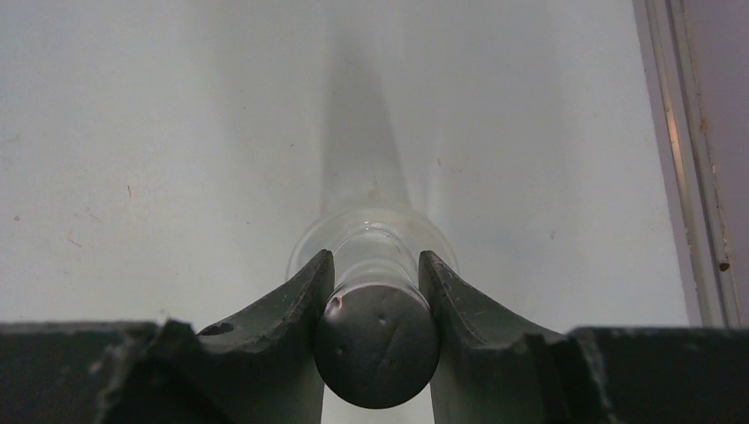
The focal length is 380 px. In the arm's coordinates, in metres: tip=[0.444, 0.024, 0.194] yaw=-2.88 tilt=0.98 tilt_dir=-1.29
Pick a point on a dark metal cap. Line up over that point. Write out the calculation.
Dark metal cap: at (375, 336)
Going straight down, the gripper lands at: (375, 258)
Gap right in the picture: about 0.003 m
Gap up in the picture: about -0.017 m
Picture right, in the arm's axes = (cos(yaw), sin(yaw)) = (cos(-2.88), sin(-2.88)) = (-0.966, -0.259)
Picture up, in the arm's axes = (-sin(yaw), cos(yaw)) = (0.259, -0.966)
Move = gap right * picture right + gap up * picture up = 0.003 * (-0.966, -0.259) + (-0.017) * (0.259, -0.966) = (-0.007, 0.016) m
Target = tip + move = (0.444, 0.024) + (-0.007, 0.016) = (0.437, 0.040) m
Length of the move = sqrt((-0.007)^2 + 0.016^2) = 0.017 m
Already lined up (within 0.02 m)? 0.017 < 0.02, so yes
